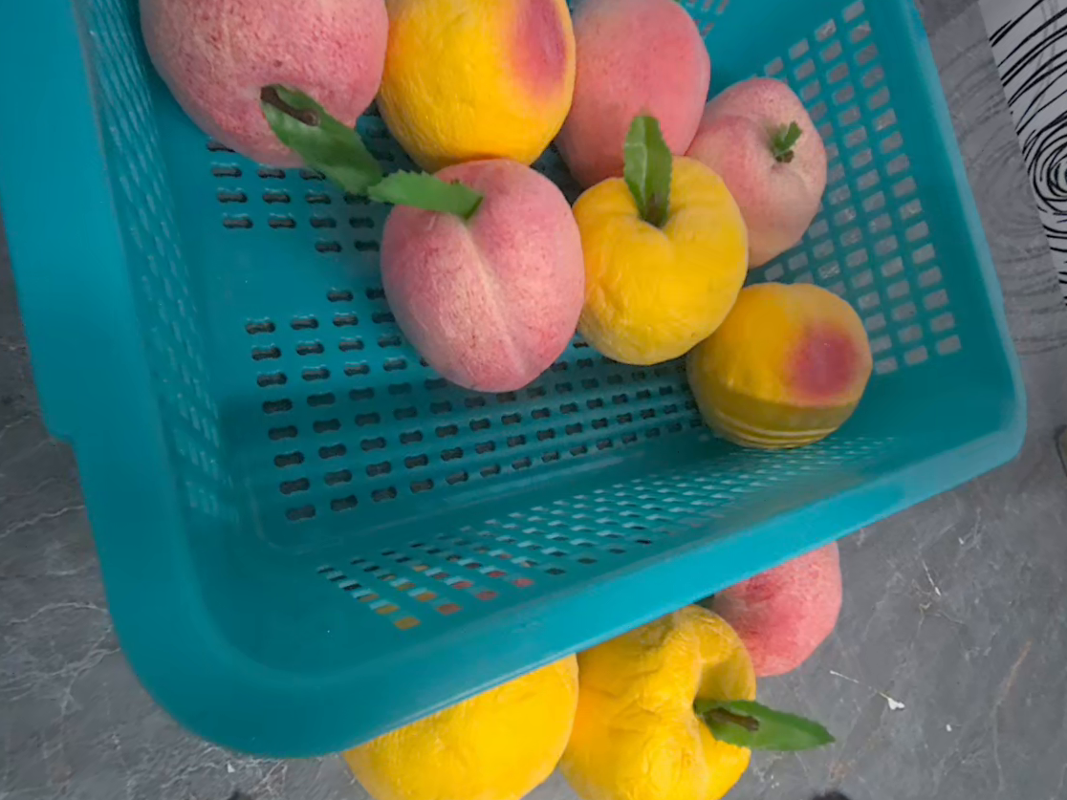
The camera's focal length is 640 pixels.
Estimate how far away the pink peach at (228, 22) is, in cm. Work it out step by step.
Physical span: about 6.8 cm
Endpoints: (141, 22), (387, 22)
Span in pixels = 387 - 141 = 246 px
Depth = focal length * physical span / span in pixels = 640 * 6.8 / 246 = 17.7 cm
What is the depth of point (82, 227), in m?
0.113
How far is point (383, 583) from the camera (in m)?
0.181
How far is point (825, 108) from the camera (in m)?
0.322
